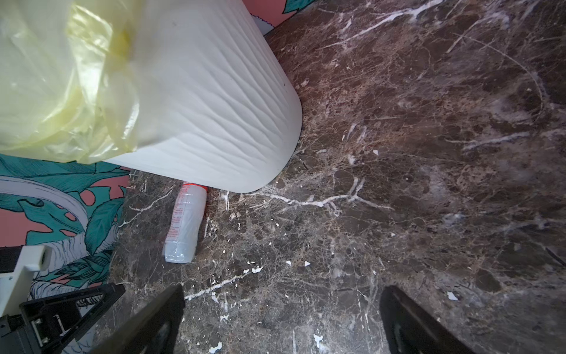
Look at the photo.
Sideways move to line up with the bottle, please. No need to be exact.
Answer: Maybe 17 cm to the left.
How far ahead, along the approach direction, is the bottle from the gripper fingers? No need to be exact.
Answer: 21 cm forward.
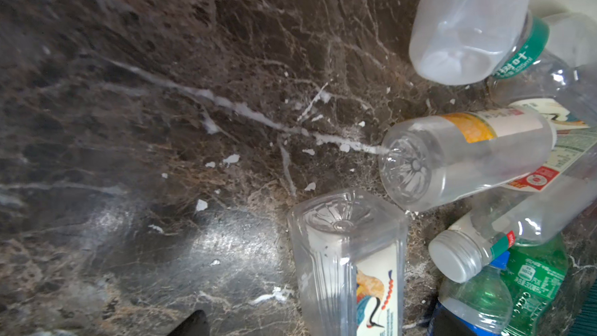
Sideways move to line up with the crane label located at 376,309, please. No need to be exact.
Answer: Maybe 3 cm to the right.
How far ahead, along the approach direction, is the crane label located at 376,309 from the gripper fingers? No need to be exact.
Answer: 2 cm forward.
